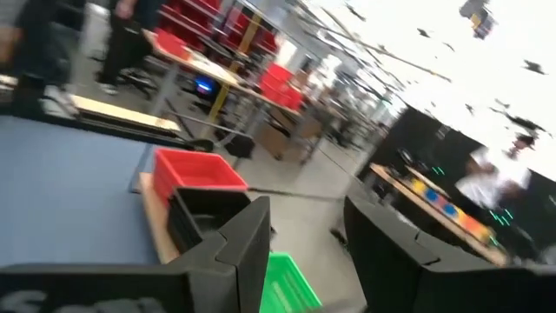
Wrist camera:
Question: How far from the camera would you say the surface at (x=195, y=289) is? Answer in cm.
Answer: Looks like 3.6 centimeters.

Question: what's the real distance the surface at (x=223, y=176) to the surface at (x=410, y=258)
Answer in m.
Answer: Straight line: 0.525 meters.

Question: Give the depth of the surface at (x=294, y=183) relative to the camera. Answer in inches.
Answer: Close to 133.2 inches.

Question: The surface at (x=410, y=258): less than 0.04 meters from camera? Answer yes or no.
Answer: no

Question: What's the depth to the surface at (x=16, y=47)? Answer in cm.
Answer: That's 47.9 centimeters.

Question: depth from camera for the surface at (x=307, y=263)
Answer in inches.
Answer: 84.8 inches, roughly.

